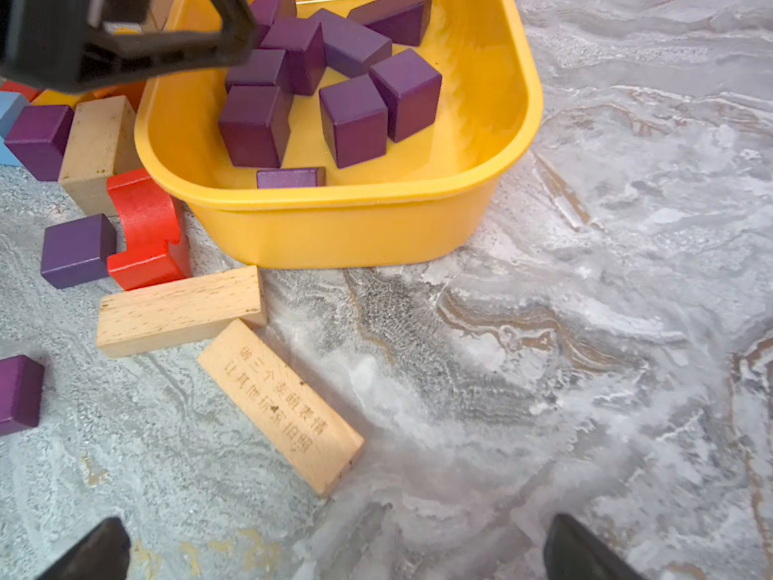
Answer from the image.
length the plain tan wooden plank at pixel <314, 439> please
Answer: 0.075 metres
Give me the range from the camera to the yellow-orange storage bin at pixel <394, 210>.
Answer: 0.162 metres
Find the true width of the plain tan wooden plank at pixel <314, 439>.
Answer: 0.024 metres
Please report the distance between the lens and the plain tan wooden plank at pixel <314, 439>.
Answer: 0.161 metres
